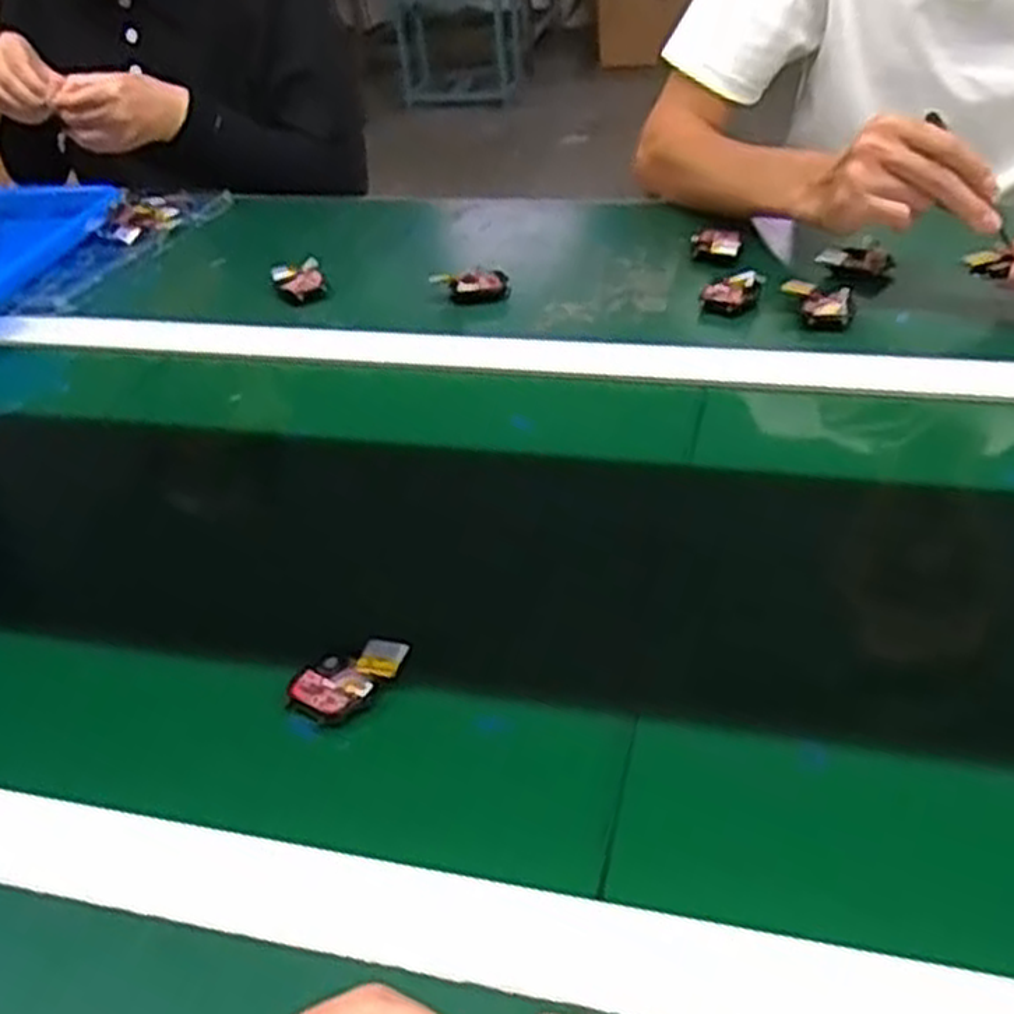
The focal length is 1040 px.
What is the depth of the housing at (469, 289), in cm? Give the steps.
Opposite edges: (430, 283), (507, 276)
Actual span ≈ 6.3 cm
Apparent span = √((507 - 430)² + (283 - 276)²) = 77 px
Distance = focal length × actual span / apparent span = 1040 × 6.3 / 77 = 85.1 cm
